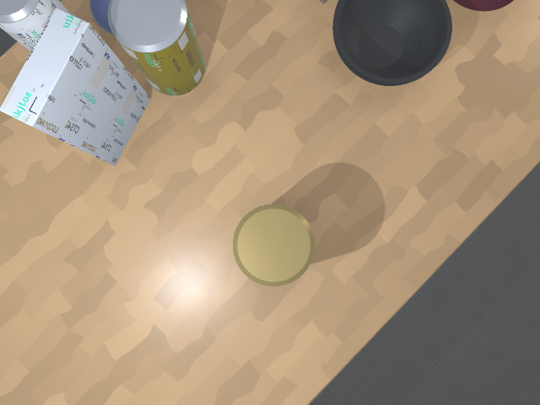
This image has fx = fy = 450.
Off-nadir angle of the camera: 5°
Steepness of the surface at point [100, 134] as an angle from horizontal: 90°
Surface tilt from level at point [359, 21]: 40°
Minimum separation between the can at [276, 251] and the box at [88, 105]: 154mm
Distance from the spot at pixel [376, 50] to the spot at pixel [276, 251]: 271mm
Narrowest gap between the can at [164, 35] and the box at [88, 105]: 10mm
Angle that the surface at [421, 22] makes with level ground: 51°
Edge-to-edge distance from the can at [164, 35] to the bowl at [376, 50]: 134mm
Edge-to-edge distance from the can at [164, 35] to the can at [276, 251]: 152mm
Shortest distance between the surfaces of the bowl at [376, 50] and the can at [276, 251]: 155mm
